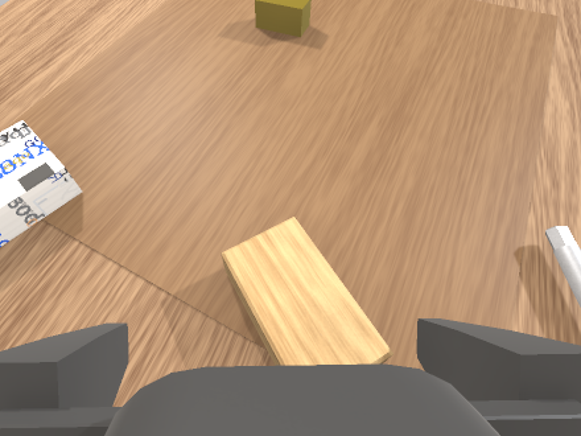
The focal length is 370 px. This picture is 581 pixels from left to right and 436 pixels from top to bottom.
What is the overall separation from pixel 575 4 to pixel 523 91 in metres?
0.129

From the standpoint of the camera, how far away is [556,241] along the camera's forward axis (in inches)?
7.04

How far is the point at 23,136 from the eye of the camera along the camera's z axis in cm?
18.3

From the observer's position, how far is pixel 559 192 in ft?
0.678

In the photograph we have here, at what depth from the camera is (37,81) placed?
243mm

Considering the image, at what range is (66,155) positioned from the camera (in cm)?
20.7

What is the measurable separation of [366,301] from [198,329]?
74 mm

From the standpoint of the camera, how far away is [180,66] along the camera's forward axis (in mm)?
253

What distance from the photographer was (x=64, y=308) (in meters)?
0.161

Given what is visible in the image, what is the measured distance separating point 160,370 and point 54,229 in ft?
0.310

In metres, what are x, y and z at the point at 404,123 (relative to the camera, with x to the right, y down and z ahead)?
(0.068, -0.058, 0.229)

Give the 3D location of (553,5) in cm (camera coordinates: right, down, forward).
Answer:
(20.4, -16.7, 30.3)

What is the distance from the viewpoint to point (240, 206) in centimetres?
19.3

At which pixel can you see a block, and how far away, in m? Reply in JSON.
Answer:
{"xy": [300, 301], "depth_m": 0.146}

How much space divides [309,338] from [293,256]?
3.2 centimetres
